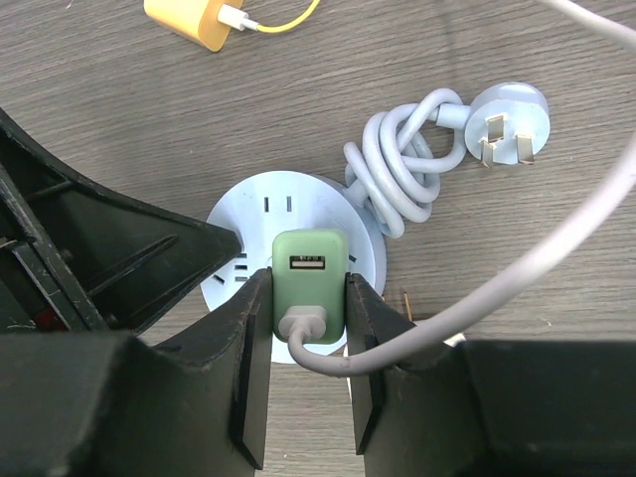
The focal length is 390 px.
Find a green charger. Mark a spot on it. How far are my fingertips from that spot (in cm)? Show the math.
Where the fingertips would meet: pixel (312, 285), depth ≈ 14.9 cm
Green charger: pixel (310, 258), depth ≈ 13.7 cm
Ahead = object depth − fingertip depth = 13.7 − 14.9 = -1.2 cm
Right of the fingertips ≈ 0.0 cm
Down from the fingertips ≈ -1.1 cm
Total distance = √(ahead² + right² + down²) = √((-1.2)² + 0.0² + (-1.1)²) = 1.6 cm
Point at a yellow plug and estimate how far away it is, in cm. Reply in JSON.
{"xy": [191, 19], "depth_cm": 21.7}
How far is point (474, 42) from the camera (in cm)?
20.3
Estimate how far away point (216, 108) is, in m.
0.243
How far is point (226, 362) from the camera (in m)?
0.076
